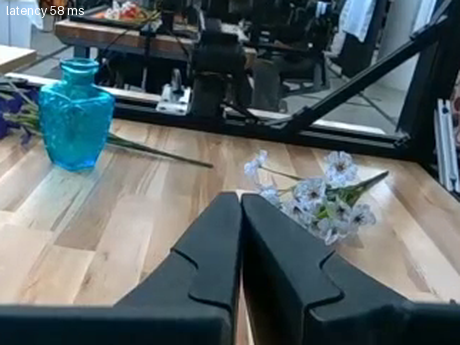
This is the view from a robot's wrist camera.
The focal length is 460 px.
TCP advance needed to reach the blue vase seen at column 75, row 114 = 392 mm
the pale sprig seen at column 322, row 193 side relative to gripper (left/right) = Right
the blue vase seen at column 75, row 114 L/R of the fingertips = Left
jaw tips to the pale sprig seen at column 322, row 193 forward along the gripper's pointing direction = 307 mm
